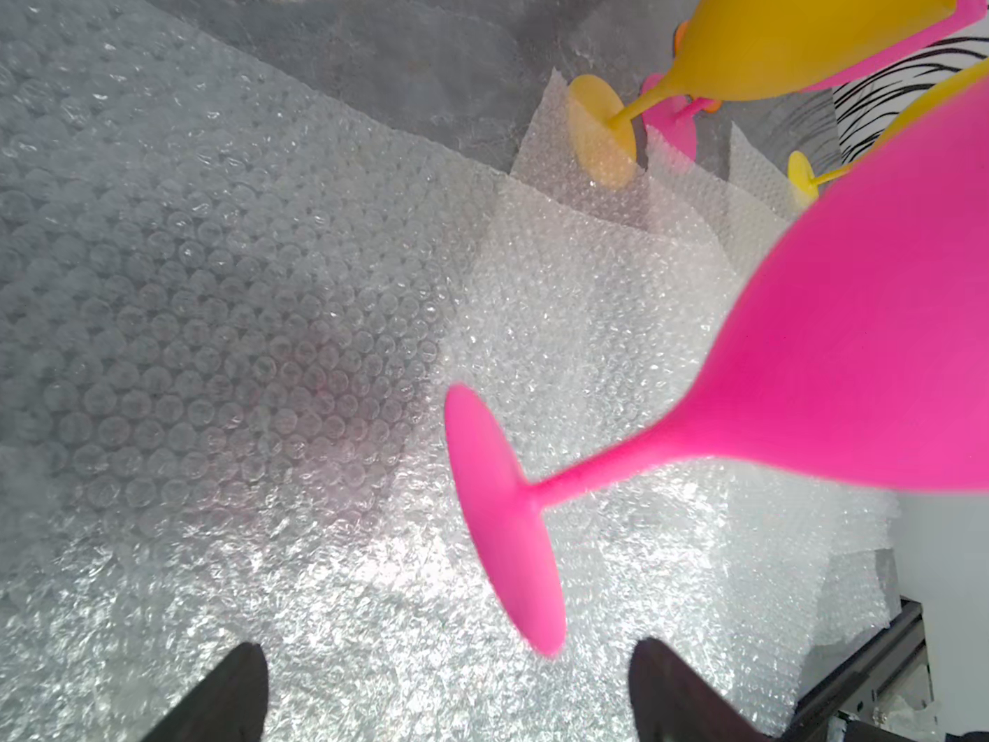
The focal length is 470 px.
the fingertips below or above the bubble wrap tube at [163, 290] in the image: below
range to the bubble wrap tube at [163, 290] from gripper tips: 15.3 centimeters
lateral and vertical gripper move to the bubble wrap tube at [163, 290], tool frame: 10.3 centimeters left, 4.2 centimeters up
